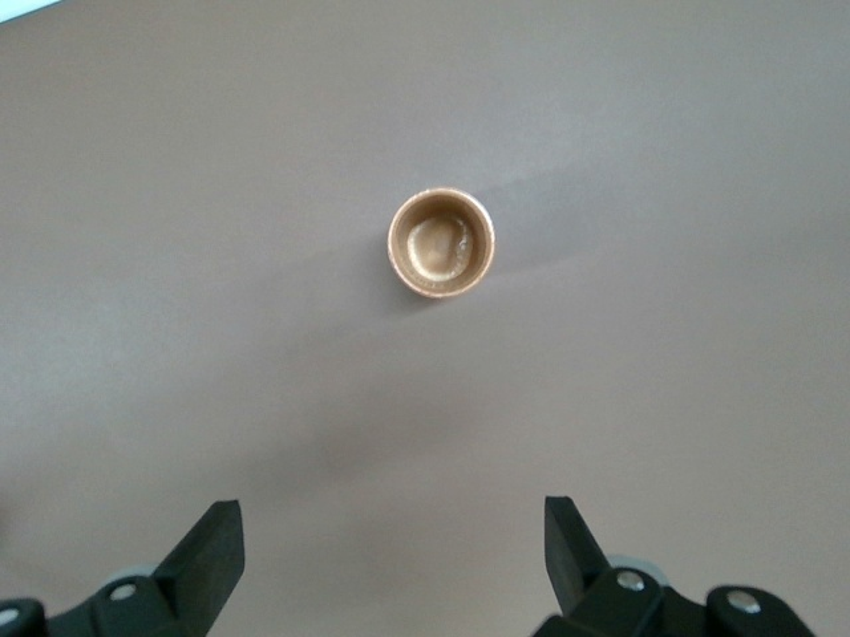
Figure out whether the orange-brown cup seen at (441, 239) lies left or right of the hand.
right
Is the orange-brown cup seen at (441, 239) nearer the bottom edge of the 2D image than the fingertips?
no
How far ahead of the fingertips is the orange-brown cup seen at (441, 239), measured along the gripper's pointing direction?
approximately 13.7 in
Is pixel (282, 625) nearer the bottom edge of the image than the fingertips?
yes
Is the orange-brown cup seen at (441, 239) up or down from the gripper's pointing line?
up
